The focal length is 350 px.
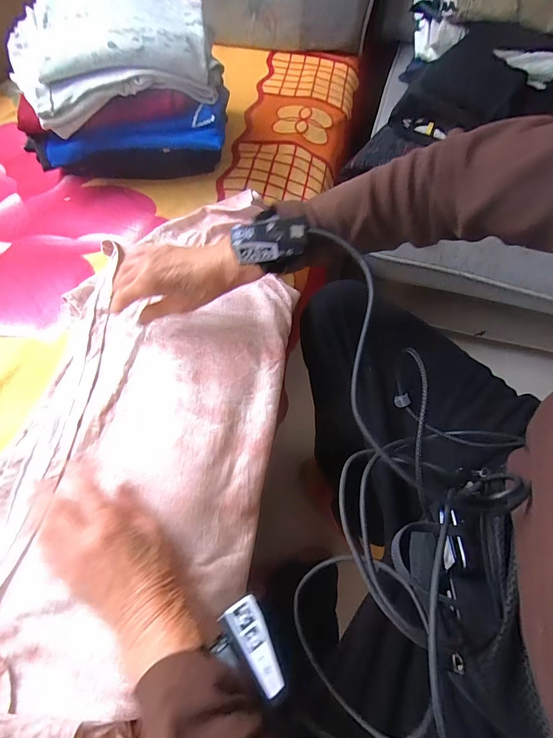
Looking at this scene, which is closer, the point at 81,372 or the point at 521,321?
the point at 81,372

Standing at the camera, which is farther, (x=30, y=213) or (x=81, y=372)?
(x=30, y=213)

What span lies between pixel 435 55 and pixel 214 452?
0.84 m

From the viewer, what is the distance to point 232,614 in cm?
28.2

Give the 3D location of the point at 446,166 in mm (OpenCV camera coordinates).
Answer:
(141, -168, 289)

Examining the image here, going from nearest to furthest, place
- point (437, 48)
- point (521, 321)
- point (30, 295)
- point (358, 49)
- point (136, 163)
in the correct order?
point (30, 295), point (136, 163), point (437, 48), point (521, 321), point (358, 49)

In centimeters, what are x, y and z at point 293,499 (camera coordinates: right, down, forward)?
(3.8, 28.5, 77.3)

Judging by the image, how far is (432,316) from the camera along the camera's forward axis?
2.723ft

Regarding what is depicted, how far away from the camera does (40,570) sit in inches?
12.55

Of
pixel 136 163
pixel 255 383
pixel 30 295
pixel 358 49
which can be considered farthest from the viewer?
pixel 358 49

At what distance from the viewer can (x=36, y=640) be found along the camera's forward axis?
0.30 meters

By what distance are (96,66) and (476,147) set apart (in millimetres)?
479

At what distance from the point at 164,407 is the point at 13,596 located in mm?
206

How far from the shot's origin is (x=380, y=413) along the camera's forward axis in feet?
1.45

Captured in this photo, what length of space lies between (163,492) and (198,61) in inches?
21.60

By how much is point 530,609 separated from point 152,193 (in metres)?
0.68

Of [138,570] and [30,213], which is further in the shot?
[30,213]

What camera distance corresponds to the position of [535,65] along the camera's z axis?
0.63 meters

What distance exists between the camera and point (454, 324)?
2.766 ft

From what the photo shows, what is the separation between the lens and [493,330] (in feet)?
2.75

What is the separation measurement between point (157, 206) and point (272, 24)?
542 millimetres

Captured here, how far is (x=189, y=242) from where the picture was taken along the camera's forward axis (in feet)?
1.68

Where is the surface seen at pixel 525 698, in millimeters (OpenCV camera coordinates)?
(179, 236, 258)
